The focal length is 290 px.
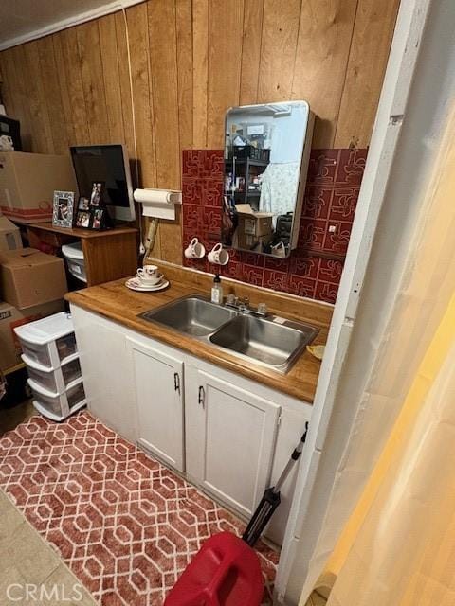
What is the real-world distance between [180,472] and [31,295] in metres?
1.35

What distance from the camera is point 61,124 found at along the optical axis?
2.05m

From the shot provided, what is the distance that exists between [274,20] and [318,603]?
78.4 inches

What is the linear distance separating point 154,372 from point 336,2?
1.63 metres

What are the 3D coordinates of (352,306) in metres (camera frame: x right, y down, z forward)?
(0.20, 0.01, 0.46)

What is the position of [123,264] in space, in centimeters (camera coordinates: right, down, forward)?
(-67, -25, 189)

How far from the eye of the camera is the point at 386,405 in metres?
0.48

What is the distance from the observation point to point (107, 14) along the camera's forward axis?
158 centimetres

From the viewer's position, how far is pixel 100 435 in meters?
1.73

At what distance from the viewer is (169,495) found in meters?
1.42

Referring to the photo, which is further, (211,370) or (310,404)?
(211,370)

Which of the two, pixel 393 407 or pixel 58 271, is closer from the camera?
pixel 393 407

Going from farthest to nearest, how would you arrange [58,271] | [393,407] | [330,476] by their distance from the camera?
[58,271], [330,476], [393,407]

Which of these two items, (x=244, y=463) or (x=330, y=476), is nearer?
(x=330, y=476)

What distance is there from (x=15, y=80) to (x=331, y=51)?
91.4 inches

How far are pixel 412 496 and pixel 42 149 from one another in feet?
9.46

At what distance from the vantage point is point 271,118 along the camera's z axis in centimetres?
126

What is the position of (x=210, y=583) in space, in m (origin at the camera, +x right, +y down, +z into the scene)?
(-0.05, 0.79, 0.83)

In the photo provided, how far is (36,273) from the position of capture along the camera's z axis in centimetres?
177

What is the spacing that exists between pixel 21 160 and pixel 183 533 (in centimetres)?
219

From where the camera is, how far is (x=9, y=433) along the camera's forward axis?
67.1 inches

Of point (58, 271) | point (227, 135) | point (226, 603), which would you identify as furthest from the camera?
point (58, 271)

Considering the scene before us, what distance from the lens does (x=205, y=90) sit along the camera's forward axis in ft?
4.73
